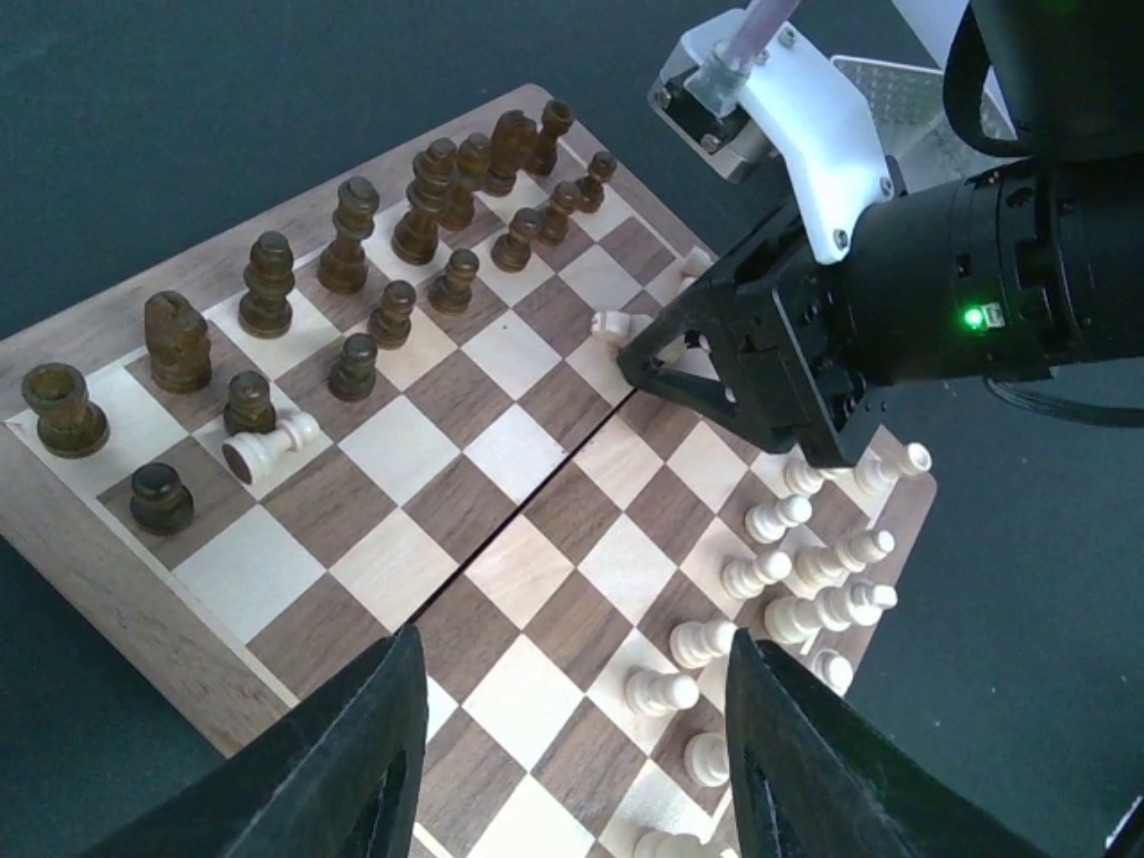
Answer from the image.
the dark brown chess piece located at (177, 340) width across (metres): 0.018
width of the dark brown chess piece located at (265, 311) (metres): 0.015
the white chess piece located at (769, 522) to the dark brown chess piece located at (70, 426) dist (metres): 0.236
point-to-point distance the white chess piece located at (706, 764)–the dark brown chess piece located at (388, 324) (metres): 0.185
